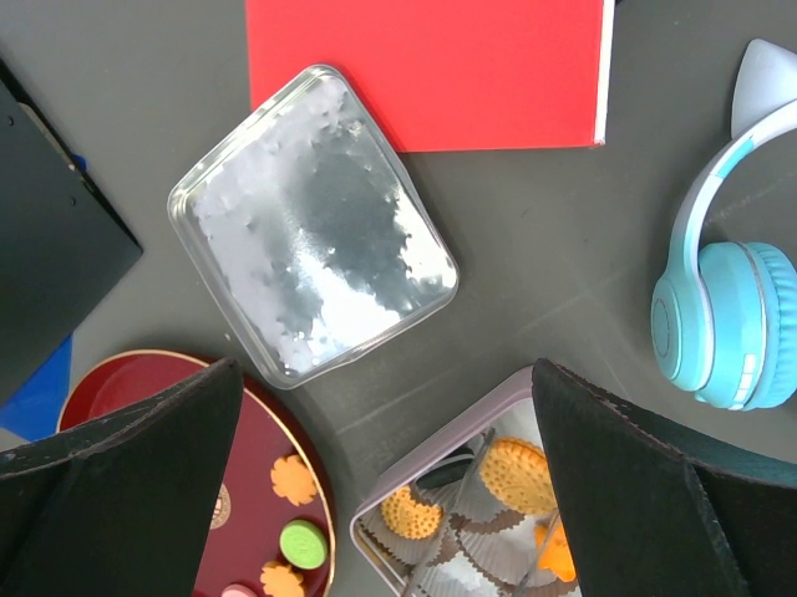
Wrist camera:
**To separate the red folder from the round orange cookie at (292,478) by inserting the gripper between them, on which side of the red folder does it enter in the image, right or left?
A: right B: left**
B

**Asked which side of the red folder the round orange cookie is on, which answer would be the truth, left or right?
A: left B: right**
A

